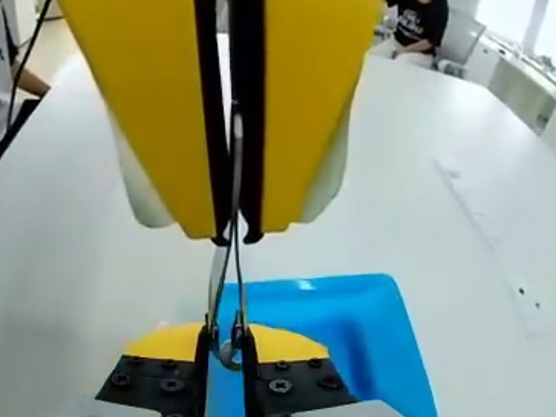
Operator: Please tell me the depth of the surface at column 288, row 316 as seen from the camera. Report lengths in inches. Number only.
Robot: 8.4
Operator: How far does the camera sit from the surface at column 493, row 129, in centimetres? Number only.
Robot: 62.4
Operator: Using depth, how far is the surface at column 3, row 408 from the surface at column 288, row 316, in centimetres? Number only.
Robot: 21.0
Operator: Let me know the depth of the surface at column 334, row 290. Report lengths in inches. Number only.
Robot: 8.0
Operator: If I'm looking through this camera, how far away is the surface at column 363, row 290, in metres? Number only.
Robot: 0.212
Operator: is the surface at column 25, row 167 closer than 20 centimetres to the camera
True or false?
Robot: False
